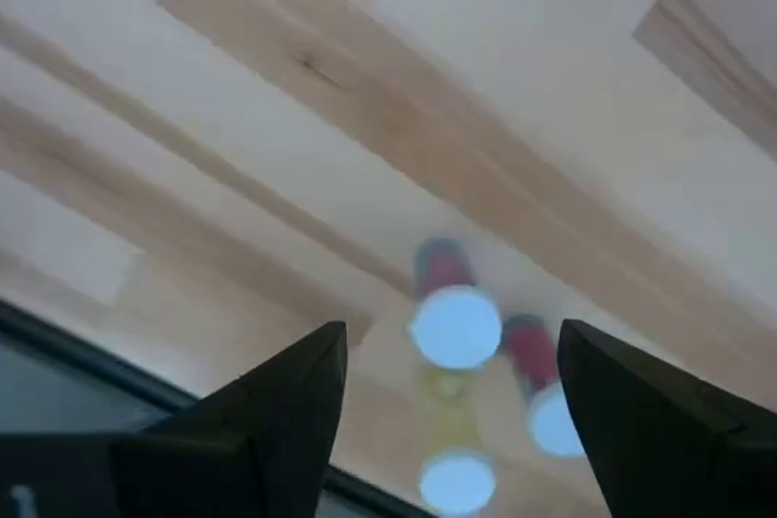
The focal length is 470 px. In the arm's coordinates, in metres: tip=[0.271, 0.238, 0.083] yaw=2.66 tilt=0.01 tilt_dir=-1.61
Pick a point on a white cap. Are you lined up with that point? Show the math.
White cap: at (455, 328)
Going straight down, the gripper lands at: (444, 288)
Gap right in the image ≈ 0.003 m
Gap up in the image ≈ -0.013 m
Image right, in the arm's axes = (cos(yaw), sin(yaw)) = (cos(2.66), sin(2.66)) = (-0.886, 0.463)
Image up, in the arm's axes = (-sin(yaw), cos(yaw)) = (-0.463, -0.886)
Move = gap right × image right + gap up × image up = 0.003 × (-0.886, 0.463) + (-0.013) × (-0.463, -0.886) = (0.003, 0.013) m
Goal = tip + move = (0.271, 0.238) + (0.003, 0.013) = (0.274, 0.251) m
Distance to move = √(0.003² + 0.013²) = 0.013 m
Lined up (within 0.02 m)? 0.013 < 0.02, so yes
